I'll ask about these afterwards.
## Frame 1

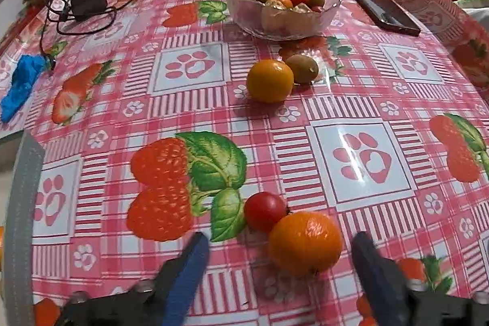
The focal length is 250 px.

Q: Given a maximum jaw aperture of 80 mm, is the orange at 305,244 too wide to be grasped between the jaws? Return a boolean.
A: False
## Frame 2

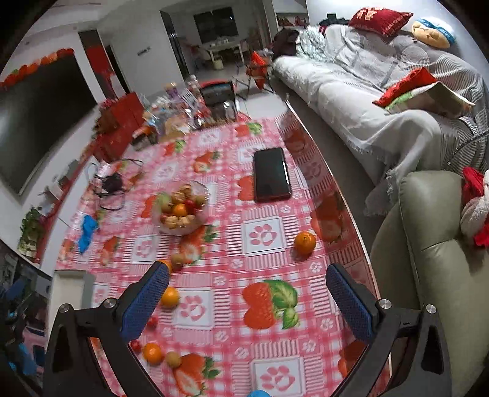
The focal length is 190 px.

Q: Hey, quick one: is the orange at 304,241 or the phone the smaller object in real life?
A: The orange
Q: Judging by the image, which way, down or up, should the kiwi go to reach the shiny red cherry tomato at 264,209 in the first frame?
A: Down
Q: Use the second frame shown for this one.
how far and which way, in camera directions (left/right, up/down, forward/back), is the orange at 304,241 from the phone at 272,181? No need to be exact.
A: 36 mm right, then 108 mm down, then 107 mm back
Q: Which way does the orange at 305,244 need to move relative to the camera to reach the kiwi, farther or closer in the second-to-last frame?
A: Farther
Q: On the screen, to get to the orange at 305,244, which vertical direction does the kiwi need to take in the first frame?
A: Down
